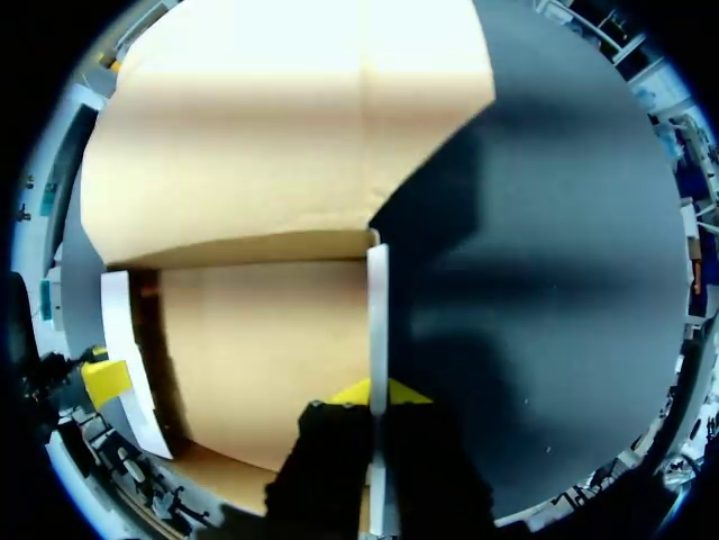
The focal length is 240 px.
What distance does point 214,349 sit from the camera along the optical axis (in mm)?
113

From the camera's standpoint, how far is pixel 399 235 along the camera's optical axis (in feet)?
0.354

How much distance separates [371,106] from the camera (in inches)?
4.13

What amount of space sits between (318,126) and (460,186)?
8.4 centimetres

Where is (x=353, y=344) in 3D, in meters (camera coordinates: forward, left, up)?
(0.109, 0.011, -0.026)

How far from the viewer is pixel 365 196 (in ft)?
0.351

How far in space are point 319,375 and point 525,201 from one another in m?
0.144

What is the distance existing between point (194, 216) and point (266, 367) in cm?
10.3

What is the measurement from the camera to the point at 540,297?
10.7cm

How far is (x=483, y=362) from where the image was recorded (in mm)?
103

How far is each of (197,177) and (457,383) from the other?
19.8 cm

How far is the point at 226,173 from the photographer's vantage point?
108 millimetres

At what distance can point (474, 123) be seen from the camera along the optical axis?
0.104m

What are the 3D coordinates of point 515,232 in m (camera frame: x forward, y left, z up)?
(0.106, -0.073, 0.030)

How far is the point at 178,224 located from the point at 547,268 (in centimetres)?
22.9

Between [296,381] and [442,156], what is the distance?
5.50 inches

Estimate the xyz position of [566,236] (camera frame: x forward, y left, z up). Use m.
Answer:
(0.104, -0.115, 0.031)

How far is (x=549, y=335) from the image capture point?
0.105 meters
